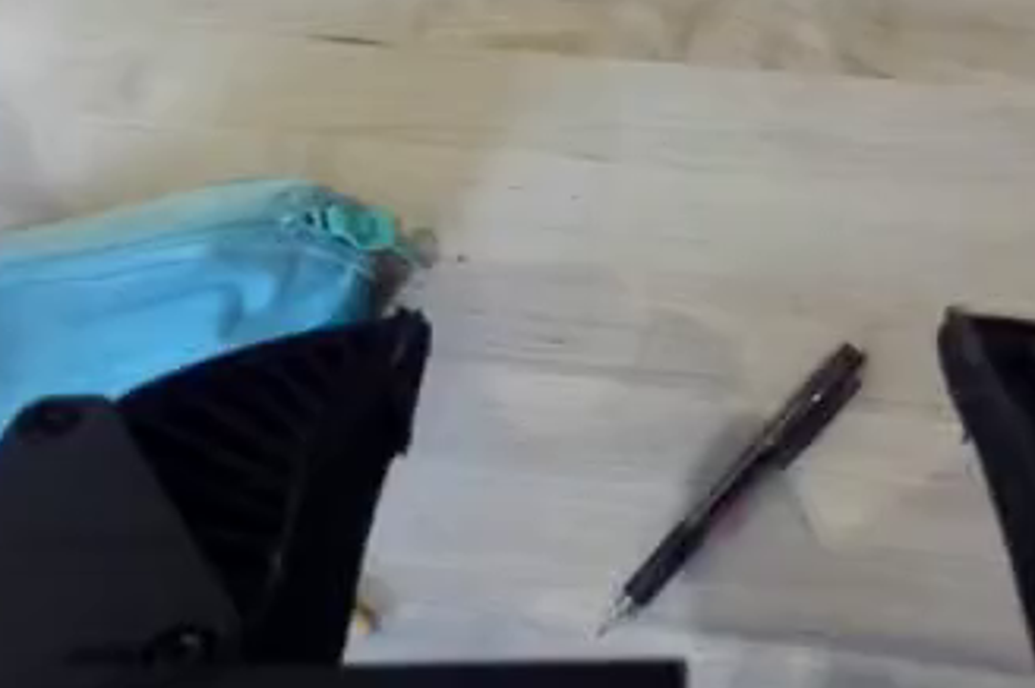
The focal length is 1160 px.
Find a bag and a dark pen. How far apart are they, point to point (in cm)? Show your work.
Bag: pixel (108, 298), depth ≈ 43.0 cm
Dark pen: pixel (831, 383), depth ≈ 44.6 cm
Offset in the image plane ≈ 27.3 cm
Depth offset = 44.6 - 43.0 = 1.6 cm
Total distance = √(offset in the image plane² + depth offset²) = √(27.3² + 1.6²) = 27.3 cm
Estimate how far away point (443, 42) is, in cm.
51.1
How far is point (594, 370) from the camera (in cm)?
46.8
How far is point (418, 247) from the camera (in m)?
0.490
